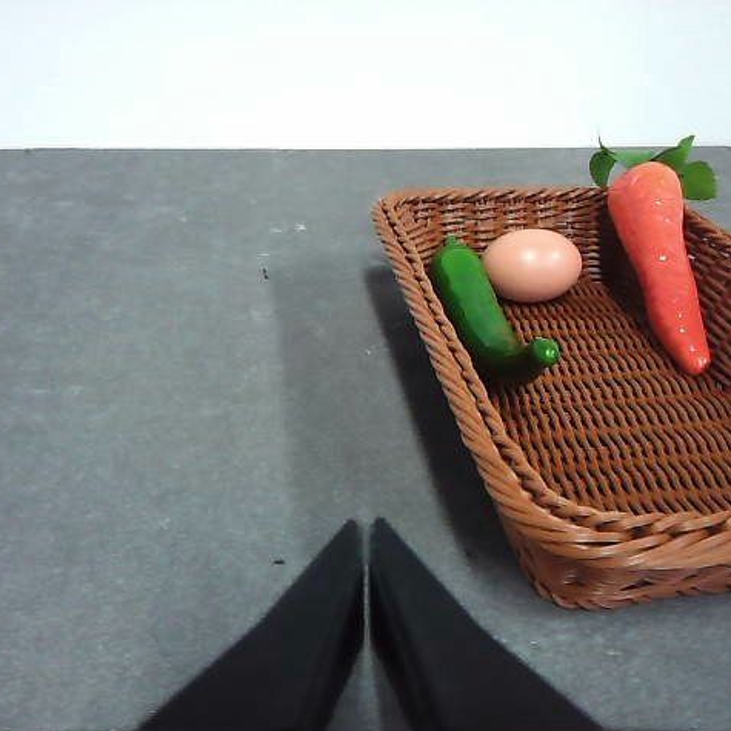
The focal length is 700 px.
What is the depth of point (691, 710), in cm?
22.9
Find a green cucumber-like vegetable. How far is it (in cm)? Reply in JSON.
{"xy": [482, 313], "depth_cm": 36.1}
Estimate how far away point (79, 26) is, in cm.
64.1
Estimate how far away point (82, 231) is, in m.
0.531
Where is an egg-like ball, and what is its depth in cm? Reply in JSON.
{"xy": [533, 262], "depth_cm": 41.1}
